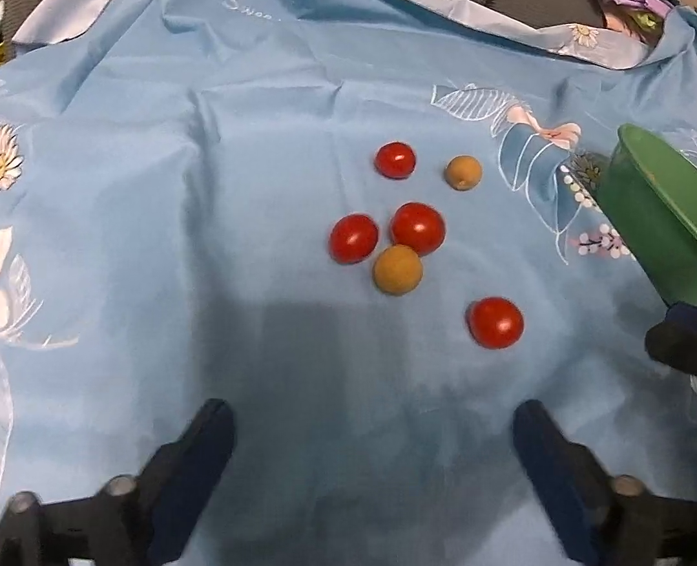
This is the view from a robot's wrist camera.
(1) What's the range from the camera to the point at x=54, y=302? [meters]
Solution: 0.167 m, roughly.
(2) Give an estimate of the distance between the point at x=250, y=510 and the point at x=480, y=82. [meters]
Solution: I get 0.474 m.
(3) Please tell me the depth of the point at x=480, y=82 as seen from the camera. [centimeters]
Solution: About 41.2 cm from the camera.
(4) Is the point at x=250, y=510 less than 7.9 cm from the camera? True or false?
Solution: False
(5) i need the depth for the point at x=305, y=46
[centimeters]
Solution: 36.5 cm.
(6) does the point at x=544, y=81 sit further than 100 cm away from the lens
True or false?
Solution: False
